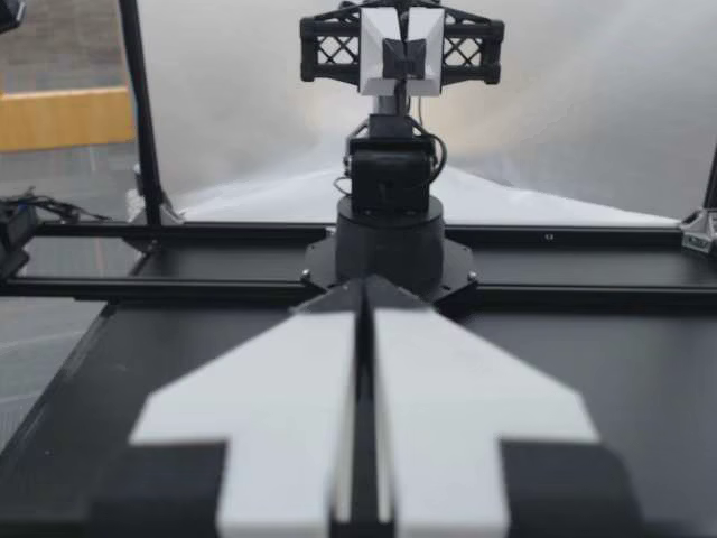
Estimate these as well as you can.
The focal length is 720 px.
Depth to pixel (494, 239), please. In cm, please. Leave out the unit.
81
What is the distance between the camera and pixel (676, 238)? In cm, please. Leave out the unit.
80
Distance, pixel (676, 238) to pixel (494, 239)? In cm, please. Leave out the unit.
20
